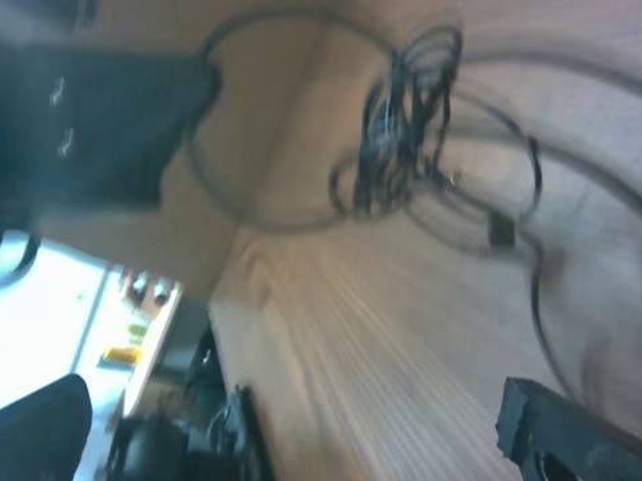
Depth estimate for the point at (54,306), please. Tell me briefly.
The point at (54,306) sits 213.3cm from the camera.

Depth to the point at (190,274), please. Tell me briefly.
From the lens, the point at (190,274) is about 94.4cm away.

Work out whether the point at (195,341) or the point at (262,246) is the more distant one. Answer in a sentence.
Of the point at (195,341) and the point at (262,246), the more remote from the camera is the point at (195,341).

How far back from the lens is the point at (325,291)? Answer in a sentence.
Relative to the camera, the point at (325,291) sits at a depth of 49.3cm.

